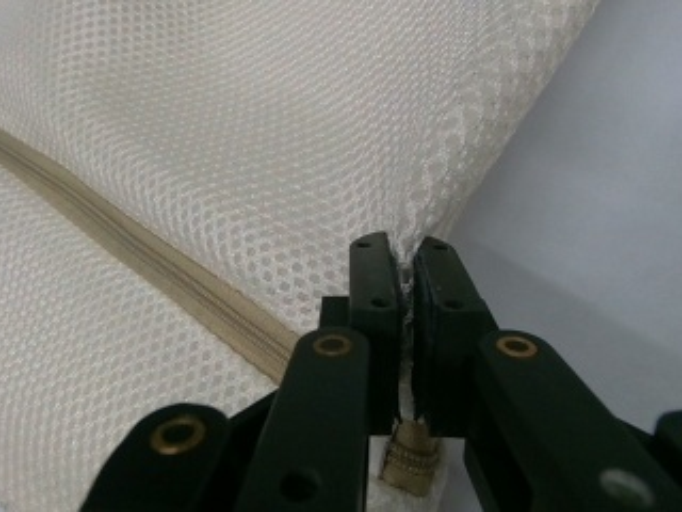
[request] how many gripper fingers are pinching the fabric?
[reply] two
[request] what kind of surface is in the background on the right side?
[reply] a plain, pale grey surface
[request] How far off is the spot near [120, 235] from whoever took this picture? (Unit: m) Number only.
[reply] 0.171
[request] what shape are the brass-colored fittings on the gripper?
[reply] They're round, like small rings.
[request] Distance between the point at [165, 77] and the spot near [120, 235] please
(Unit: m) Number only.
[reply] 0.068
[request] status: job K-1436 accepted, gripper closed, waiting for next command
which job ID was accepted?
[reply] K-1436
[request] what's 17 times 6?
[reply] 17 times 6 is 102.
